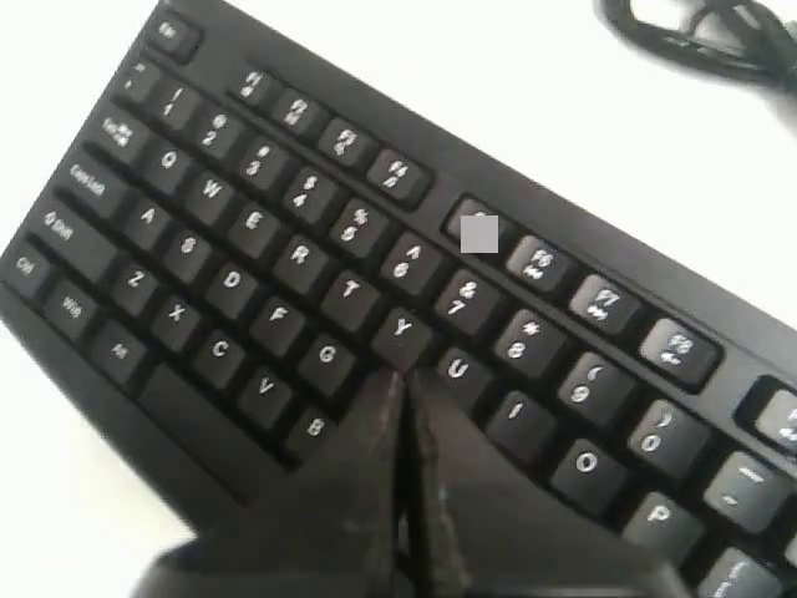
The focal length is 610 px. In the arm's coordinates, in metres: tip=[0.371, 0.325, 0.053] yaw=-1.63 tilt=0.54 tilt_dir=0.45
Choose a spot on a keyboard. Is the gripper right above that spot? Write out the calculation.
Keyboard: at (242, 239)
Going straight down, the gripper lands at: (448, 418)
Error right in the image ≈ -0.066 m
Error up in the image ≈ 0.051 m
Image right, in the arm's axes = (cos(yaw), sin(yaw)) = (cos(-1.63), sin(-1.63)) = (-0.059, -0.998)
Image up, in the arm's axes = (-sin(yaw), cos(yaw)) = (0.998, -0.059)
Move = error right × image right + error up × image up = -0.066 × (-0.059, -0.998) + 0.051 × (0.998, -0.059) = (0.055, 0.063) m
Target = tip + move = (0.371, 0.325) + (0.055, 0.063) = (0.426, 0.388) m
Distance to move = √(0.055² + 0.063²) = 0.084 m
Lined up (within 0.02 m)? 0.084 ≥ 0.02, so no
